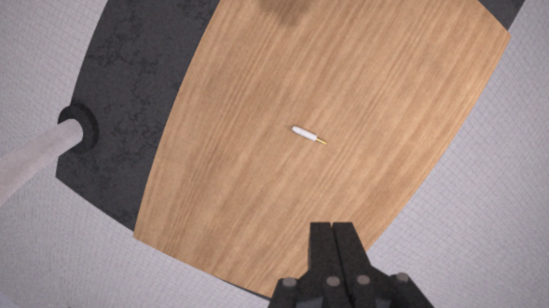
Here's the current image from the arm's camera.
Prompt: Which one is farther, camera-wise: point (x=67, y=75) or the plug at (x=307, y=134)? Return JSON.
Response: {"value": "point (x=67, y=75)"}

Prompt: Is point (x=536, y=47) further back in the scene than point (x=387, y=8)? Return JSON.
Response: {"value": true}

Prompt: Which object has the greater depth, point (x=426, y=197) or point (x=125, y=239)? Return JSON.
Response: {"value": "point (x=125, y=239)"}

Prompt: Which one's further back, point (x=0, y=64) or point (x=209, y=47)? Return JSON.
Response: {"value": "point (x=0, y=64)"}

